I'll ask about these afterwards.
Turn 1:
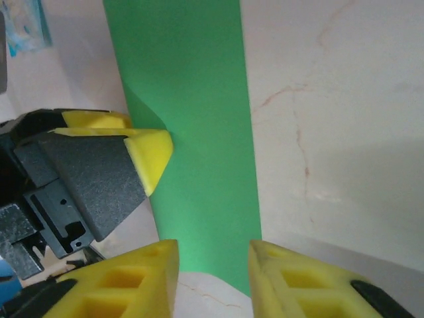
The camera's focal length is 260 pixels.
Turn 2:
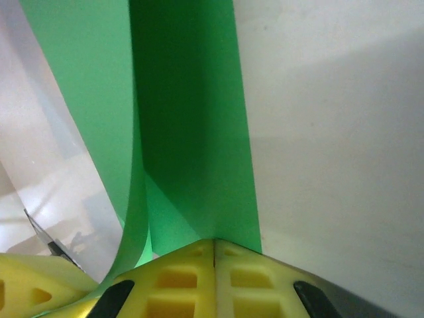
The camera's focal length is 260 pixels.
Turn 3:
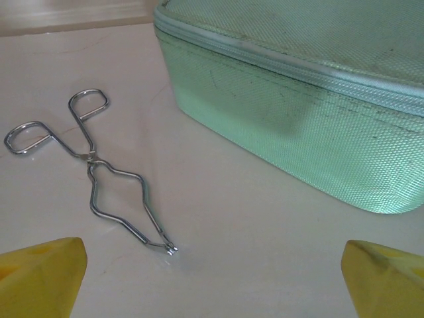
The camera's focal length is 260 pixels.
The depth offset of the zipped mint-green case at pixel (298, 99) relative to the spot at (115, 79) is -16.0 centimeters.
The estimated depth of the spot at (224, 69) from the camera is 16.8 centimeters.
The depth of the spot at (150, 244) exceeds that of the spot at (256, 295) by 2.7 centimeters.
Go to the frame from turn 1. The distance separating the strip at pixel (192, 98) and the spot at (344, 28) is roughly 8.4 centimeters.
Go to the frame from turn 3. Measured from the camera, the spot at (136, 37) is 36.4 centimeters away.
